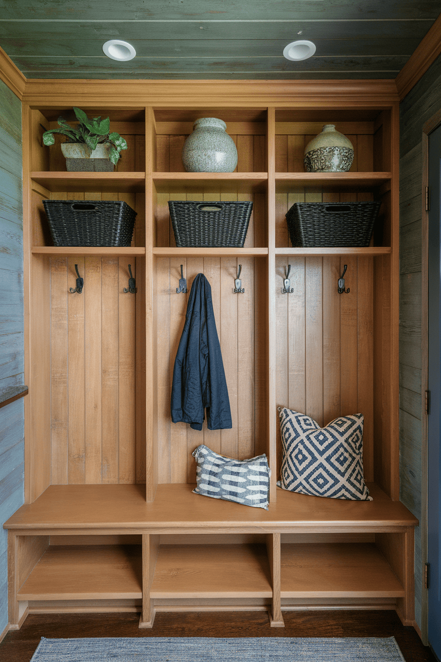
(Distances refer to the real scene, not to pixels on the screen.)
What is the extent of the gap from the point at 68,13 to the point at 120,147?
52cm

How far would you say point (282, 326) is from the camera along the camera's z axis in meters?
2.18

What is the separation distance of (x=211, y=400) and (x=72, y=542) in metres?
1.08

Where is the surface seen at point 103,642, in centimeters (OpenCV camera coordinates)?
(-49, 131, 167)

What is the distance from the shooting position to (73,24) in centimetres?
150

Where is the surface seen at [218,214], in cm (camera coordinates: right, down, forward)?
(-1, -54, 184)

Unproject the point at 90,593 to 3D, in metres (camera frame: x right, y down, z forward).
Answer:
(-0.58, 1.17, 1.77)

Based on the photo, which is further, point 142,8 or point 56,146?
point 56,146

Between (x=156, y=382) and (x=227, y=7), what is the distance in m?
1.60

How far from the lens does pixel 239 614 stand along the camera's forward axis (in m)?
1.82

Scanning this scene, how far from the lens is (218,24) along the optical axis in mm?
1489

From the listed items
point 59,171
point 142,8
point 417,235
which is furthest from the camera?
point 59,171

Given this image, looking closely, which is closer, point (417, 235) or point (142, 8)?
point (142, 8)

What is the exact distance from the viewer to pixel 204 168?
187 cm

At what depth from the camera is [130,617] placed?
181 centimetres

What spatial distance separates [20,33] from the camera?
154 centimetres

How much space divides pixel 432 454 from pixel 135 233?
5.80ft

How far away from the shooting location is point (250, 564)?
6.43ft

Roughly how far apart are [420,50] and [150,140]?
3.93 ft

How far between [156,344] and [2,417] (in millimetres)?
749

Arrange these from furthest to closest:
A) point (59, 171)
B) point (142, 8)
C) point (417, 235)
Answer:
point (59, 171), point (417, 235), point (142, 8)

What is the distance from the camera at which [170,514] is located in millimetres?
1814

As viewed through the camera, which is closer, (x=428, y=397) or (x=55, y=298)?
(x=428, y=397)
